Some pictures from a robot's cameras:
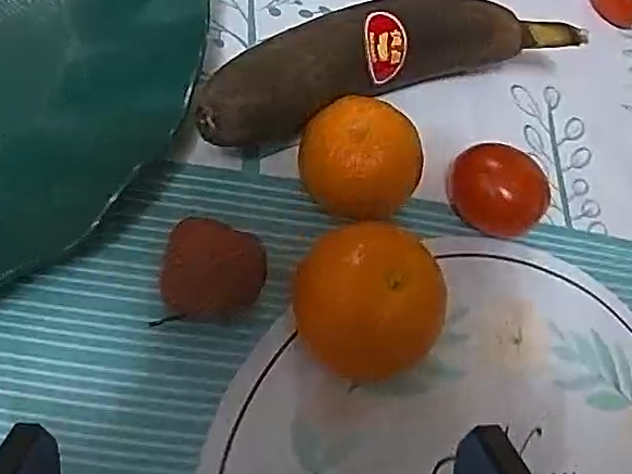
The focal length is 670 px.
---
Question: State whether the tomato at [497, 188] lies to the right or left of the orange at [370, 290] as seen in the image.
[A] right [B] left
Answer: A

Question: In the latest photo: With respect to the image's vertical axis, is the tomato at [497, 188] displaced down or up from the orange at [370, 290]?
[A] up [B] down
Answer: A

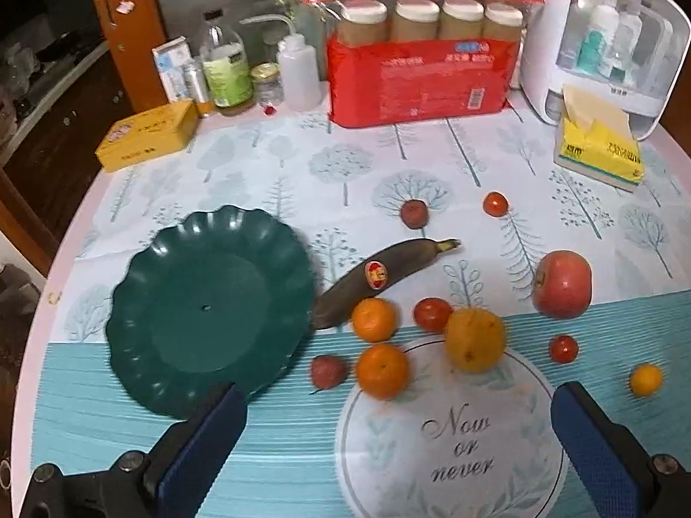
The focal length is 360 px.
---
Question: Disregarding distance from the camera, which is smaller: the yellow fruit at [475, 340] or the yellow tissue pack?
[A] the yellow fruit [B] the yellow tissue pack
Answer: A

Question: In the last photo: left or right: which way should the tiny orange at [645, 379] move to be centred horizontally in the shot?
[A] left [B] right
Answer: A

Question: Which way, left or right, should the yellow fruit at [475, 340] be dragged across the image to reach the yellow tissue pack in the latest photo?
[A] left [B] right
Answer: B

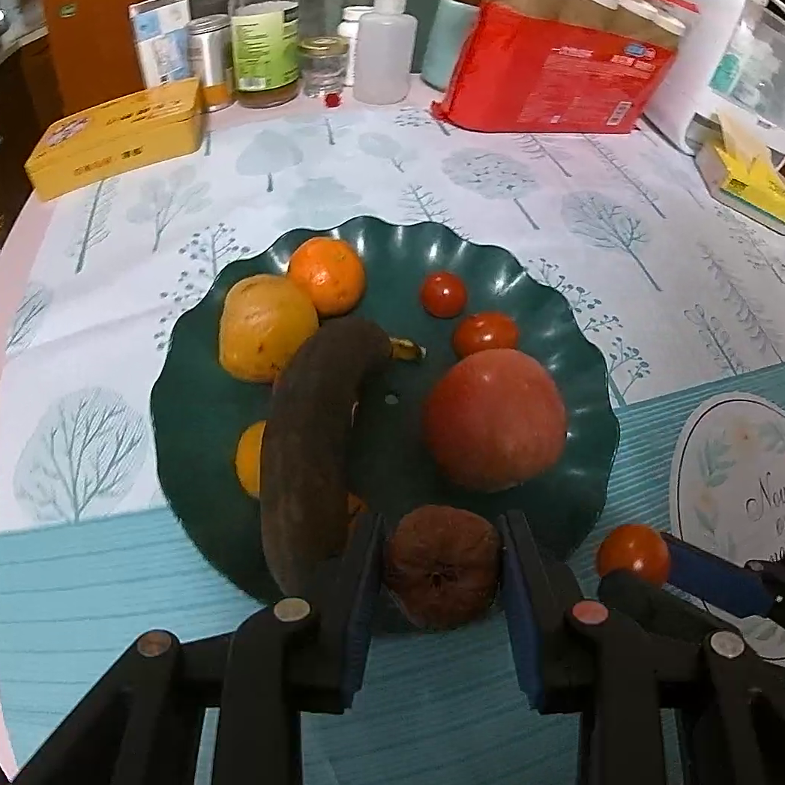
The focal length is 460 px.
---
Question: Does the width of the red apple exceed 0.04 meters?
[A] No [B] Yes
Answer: B

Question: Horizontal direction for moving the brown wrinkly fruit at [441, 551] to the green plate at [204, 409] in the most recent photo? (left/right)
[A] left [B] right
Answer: A

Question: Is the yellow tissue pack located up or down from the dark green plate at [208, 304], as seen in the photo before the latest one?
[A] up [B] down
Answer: A

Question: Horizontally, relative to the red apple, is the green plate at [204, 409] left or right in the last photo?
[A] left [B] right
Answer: A

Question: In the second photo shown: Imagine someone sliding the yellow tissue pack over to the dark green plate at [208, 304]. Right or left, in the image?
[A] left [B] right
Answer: A

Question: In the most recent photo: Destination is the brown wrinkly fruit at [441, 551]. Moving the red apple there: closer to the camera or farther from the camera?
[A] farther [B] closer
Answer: B

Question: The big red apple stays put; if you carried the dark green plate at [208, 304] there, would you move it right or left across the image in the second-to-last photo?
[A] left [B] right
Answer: B

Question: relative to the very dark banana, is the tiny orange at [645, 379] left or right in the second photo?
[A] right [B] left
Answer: A

